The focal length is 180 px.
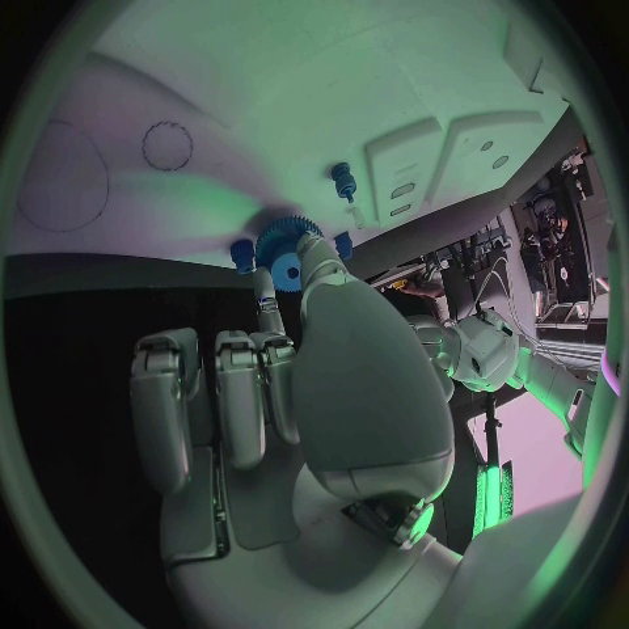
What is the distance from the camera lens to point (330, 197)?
0.130 m

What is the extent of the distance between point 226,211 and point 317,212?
7.8cm

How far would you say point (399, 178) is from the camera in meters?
0.111

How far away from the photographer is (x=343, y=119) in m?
0.067

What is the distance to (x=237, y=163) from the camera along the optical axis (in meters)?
0.074

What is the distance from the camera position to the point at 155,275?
0.131 m

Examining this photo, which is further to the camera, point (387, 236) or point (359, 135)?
point (387, 236)

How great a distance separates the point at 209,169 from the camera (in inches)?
2.72

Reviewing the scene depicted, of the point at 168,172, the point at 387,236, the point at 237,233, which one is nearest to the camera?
the point at 168,172

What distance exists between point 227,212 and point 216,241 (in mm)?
33

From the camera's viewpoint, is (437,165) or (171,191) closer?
(171,191)

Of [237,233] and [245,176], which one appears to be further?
[237,233]

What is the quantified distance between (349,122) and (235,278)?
197 mm

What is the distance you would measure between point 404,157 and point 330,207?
0.231ft

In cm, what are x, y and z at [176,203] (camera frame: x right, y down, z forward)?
(-7.7, -5.1, 7.6)

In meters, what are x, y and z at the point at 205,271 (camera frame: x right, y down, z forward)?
(-0.114, -0.037, 0.171)

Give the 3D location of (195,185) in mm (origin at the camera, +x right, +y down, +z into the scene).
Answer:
(-61, -56, 73)

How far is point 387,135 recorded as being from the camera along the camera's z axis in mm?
80

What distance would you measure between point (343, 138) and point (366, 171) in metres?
0.037

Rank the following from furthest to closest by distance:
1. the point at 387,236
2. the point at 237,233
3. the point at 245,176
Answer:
the point at 387,236, the point at 237,233, the point at 245,176

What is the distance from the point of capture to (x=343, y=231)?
196 mm

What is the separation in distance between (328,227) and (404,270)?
152.3 centimetres

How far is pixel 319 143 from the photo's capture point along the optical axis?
7.9 centimetres
